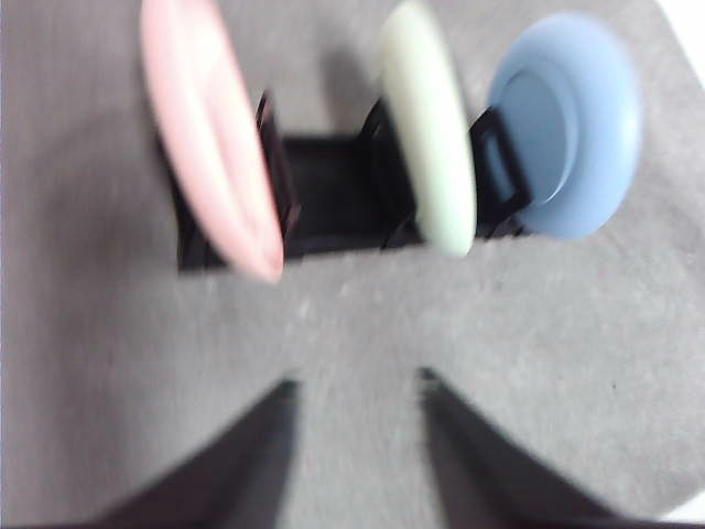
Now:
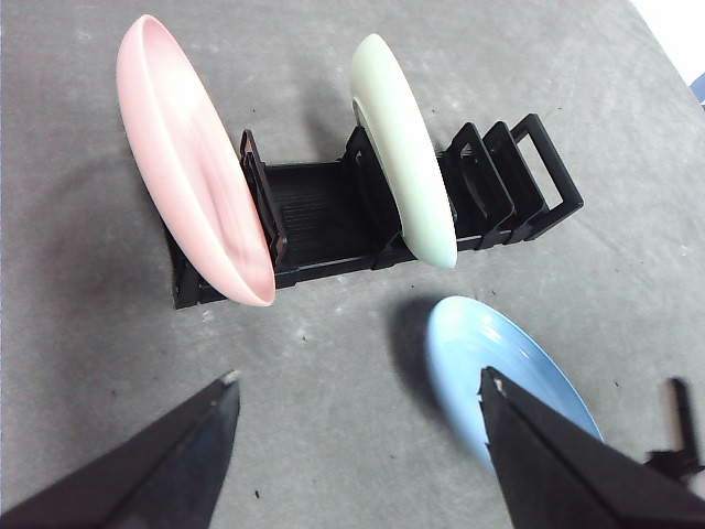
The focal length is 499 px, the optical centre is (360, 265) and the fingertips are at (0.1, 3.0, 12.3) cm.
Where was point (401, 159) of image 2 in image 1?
[427, 135]
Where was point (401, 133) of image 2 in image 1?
[430, 108]
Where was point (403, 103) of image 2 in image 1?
[435, 77]
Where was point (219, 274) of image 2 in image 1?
[234, 240]
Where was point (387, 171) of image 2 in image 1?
[410, 146]
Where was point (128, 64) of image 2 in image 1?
[157, 19]
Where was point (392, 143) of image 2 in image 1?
[420, 117]
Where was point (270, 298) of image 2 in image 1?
[278, 270]
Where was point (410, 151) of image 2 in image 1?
[437, 127]
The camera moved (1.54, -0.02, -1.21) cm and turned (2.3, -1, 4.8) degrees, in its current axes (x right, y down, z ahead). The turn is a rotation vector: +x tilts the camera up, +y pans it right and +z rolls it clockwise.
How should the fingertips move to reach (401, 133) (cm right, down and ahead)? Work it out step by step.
In image 1: (430, 108)
Lens distortion: small
Corrected for the turn = (430, 108) rotated by (-2.3, 1, -4.8) degrees = (426, 124)
Parallax in x = 426 - 401 = 25 px
Pixels from centre = 426 - 360 = 66 px
Depth = (focal length · move right - pixels from centre · move ahead) / parallax = (499 · 1.54 - 66 · (-1.21)) / 25 = (768.46 - (-79.86)) / 25 = 848.32 / 25 = 33.9 cm
Right of the camera = (x - centre x) · depth / focal length = (401 - 360) · 33.9 / 499 = 2.8 cm
Down from the camera = (y - centre y) · depth / focal length = (133 - 265) · 33.9 / 499 = -9.0 cm
Offset = (right, down, depth) - fingertips = (2.8, -9.0, 33.9) - (0.1, 3.0, 12.3) = (2.7, -12.0, 21.6) cm
Would closing now pinch that exact spot? no
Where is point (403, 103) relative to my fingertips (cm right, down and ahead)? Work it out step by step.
In image 1: (435, 77)
Lens distortion: small
Corrected for the turn = (435, 77) rotated by (-2.3, 1, -4.8) degrees = (428, 93)
Parallax in x = 428 - 403 = 25 px
Pixels from centre = 428 - 360 = 68 px
Depth = (focal length · move right - pixels from centre · move ahead) / parallax = (499 · 1.54 - 68 · (-1.21)) / 25 = (768.46 - (-82.28)) / 25 = 850.74 / 25 = 34.0 cm
Right of the camera = (x - centre x) · depth / focal length = (403 - 360) · 34.0 / 499 = 2.9 cm
Down from the camera = (y - centre y) · depth / focal length = (103 - 265) · 34.0 / 499 = -11.0 cm
Offset = (right, down, depth) - fingertips = (2.9, -11.0, 34.0) - (0.1, 3.0, 12.3) = (2.8, -14.0, 21.7) cm
Would closing now pinch that exact spot? no
